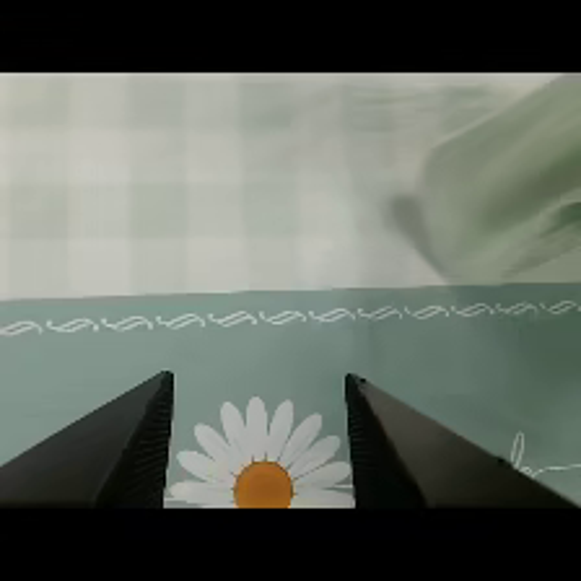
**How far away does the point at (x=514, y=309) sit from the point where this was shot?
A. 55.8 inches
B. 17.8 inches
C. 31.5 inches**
B.

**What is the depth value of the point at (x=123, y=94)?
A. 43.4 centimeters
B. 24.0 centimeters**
A.

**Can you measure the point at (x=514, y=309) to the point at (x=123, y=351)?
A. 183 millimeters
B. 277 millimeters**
B.

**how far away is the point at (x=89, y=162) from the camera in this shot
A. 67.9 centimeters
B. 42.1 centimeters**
B.

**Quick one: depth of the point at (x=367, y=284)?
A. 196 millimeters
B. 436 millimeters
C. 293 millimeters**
B.

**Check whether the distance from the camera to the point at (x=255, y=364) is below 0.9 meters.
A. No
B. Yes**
B.

